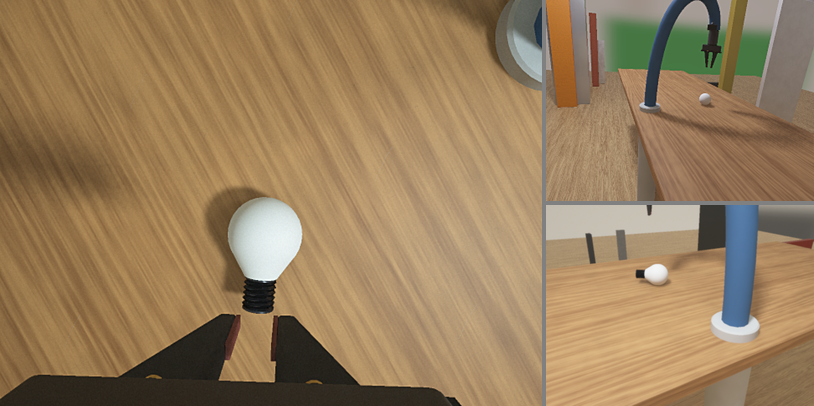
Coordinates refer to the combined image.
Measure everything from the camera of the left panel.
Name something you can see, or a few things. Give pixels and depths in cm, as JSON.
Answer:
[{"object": "bulb", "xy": [263, 248], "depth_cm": 28.8}]

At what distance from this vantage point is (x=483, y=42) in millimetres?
333

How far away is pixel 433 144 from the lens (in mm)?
338

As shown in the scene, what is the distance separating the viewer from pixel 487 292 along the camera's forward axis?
343mm

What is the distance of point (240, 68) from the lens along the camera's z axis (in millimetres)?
339

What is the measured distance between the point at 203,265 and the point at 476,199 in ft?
0.778

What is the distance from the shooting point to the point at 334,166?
1.118 feet

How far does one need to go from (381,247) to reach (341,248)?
1.32 inches

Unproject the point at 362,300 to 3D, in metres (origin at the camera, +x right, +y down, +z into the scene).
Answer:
(0.078, 0.084, 0.345)

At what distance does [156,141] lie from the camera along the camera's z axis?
1.126ft

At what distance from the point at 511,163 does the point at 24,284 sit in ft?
1.405

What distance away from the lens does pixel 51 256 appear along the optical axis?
35.0cm

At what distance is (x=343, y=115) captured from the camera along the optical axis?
1.111 feet

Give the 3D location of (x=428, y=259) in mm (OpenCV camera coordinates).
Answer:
(133, 48, 342)

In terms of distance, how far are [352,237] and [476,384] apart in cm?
16.6
